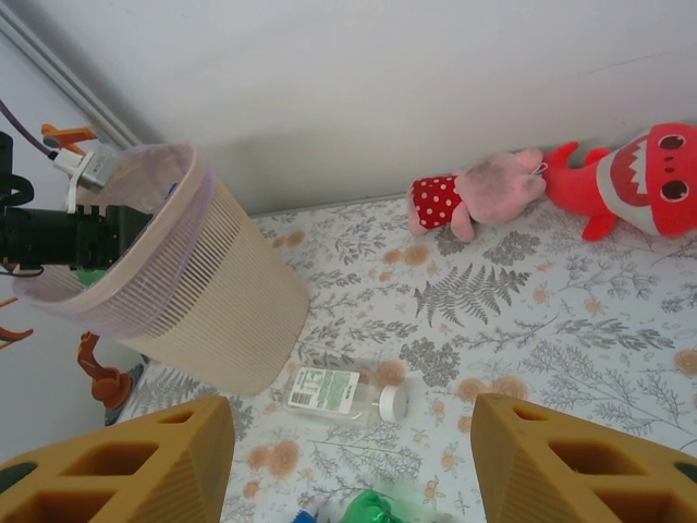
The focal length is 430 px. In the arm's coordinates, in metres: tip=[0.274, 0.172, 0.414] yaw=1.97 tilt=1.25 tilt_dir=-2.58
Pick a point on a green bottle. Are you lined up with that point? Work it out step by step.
Green bottle: pixel (368, 507)
Going straight down, the gripper lands: below the picture
Error right in the picture ≈ -0.156 m
Error up in the picture ≈ 0.071 m
Picture right, in the arm's axes = (cos(yaw), sin(yaw)) = (cos(1.97), sin(1.97)) = (-0.389, 0.921)
Picture up, in the arm's axes = (-sin(yaw), cos(yaw)) = (-0.921, -0.389)
Move = error right × picture right + error up × picture up = -0.156 × (-0.389, 0.921) + 0.071 × (-0.921, -0.389) = (-0.005, -0.171) m
New position = tip + move = (0.274, 0.172) + (-0.005, -0.171) = (0.269, 0.001) m
Distance to move = √((-0.005)² + (-0.171)²) = 0.171 m
Lined up (within 0.02 m)? 0.171 ≥ 0.02, so no
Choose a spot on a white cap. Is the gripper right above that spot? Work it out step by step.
White cap: pixel (393, 397)
Going straight down, the gripper lands: below the picture
Error right in the picture ≈ -0.122 m
Error up in the picture ≈ 0.182 m
Picture right, in the arm's axes = (cos(yaw), sin(yaw)) = (cos(1.97), sin(1.97)) = (-0.389, 0.921)
Picture up, in the arm's axes = (-sin(yaw), cos(yaw)) = (-0.921, -0.389)
Move = error right × picture right + error up × picture up = -0.122 × (-0.389, 0.921) + 0.182 × (-0.921, -0.389) = (-0.120, -0.183) m
New position = tip + move = (0.274, 0.172) + (-0.120, -0.183) = (0.154, -0.011) m
Distance to move = √((-0.120)² + (-0.183)²) = 0.219 m
Lined up (within 0.02 m)? 0.219 ≥ 0.02, so no
